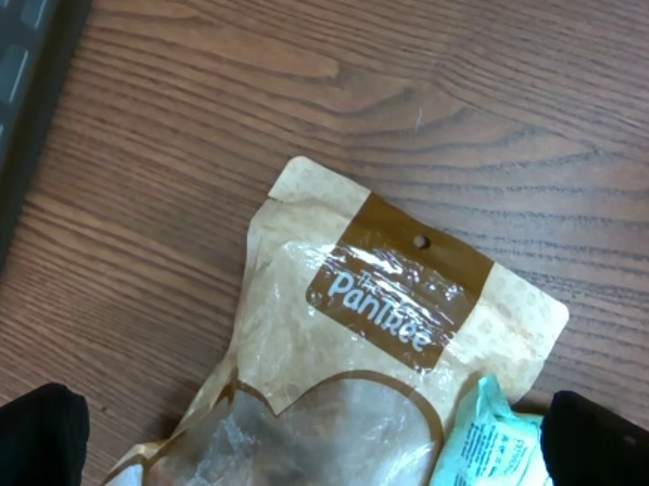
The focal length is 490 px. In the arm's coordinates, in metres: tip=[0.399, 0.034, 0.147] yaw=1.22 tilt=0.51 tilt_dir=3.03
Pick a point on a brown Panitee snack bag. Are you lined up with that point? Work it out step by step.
Brown Panitee snack bag: at (383, 317)
Where the gripper would land: (343, 326)
Gap right in the picture ≈ 0.019 m
Gap up in the picture ≈ 0.005 m
Picture right, in the arm's axes = (cos(yaw), sin(yaw)) = (cos(1.22), sin(1.22)) = (0.344, 0.939)
Picture up, in the arm's axes = (-sin(yaw), cos(yaw)) = (-0.939, 0.344)
Move = gap right × picture right + gap up × picture up = 0.019 × (0.344, 0.939) + 0.005 × (-0.939, 0.344) = (0.002, 0.020) m
Target = tip + move = (0.399, 0.034) + (0.002, 0.020) = (0.401, 0.054) m
Distance to move = √(0.002² + 0.020²) = 0.02010 m
Lined up (within 0.02 m)? 0.02010 ≥ 0.02, so no
